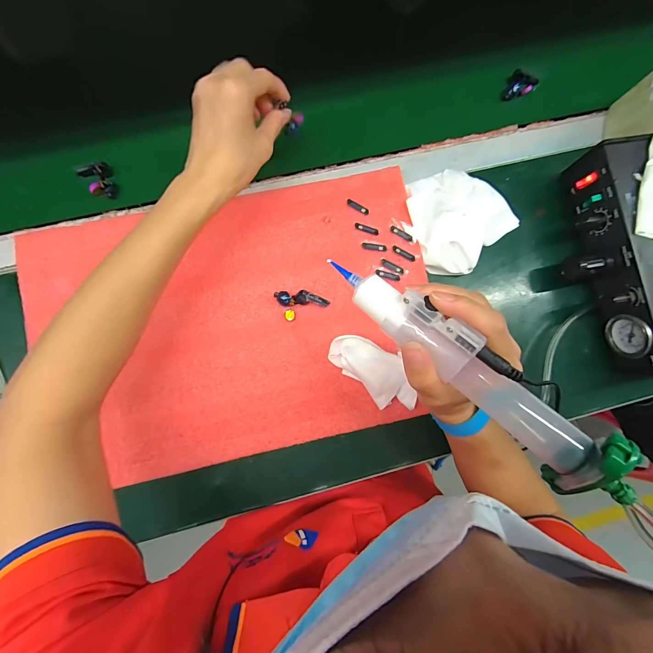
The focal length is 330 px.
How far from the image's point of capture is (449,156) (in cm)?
38.0

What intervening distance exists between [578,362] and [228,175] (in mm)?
424

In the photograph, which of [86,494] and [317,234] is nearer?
[86,494]

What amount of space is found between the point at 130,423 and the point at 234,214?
237mm

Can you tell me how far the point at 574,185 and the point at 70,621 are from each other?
0.538 m

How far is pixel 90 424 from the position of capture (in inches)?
9.22

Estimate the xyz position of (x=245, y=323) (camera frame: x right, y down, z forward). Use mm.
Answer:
(-84, -3, 339)

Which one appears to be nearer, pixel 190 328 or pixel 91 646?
pixel 91 646

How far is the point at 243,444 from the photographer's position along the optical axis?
32.5cm

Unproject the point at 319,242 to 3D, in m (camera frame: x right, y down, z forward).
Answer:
(-0.008, -0.090, 0.351)

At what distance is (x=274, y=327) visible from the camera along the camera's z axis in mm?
339

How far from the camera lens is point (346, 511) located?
0.309 meters

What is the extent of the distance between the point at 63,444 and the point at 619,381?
51.1 centimetres

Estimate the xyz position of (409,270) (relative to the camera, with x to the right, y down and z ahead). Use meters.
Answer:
(0.089, -0.060, 0.349)

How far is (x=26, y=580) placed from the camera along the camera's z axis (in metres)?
0.169

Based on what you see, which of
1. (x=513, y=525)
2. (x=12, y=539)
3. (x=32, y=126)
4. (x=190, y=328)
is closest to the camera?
(x=513, y=525)

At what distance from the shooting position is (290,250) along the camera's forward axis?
347 millimetres

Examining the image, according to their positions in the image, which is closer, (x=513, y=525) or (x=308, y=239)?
(x=513, y=525)

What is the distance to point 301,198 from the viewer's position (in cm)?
35.4

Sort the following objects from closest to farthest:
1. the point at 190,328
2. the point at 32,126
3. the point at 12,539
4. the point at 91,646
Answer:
the point at 91,646 < the point at 12,539 < the point at 190,328 < the point at 32,126

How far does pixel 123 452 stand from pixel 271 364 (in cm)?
16.7

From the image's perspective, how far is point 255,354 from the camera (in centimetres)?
33.7

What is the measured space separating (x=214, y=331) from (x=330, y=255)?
0.477 ft
